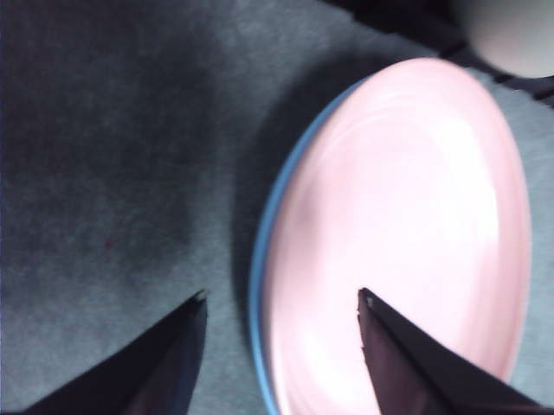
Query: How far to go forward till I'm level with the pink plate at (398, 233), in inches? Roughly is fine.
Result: 3 inches
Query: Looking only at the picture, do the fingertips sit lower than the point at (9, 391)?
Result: no
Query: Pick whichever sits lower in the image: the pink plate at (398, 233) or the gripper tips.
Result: the gripper tips
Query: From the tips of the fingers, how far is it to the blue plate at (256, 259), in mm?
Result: 21 millimetres
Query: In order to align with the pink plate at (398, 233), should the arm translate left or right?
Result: right
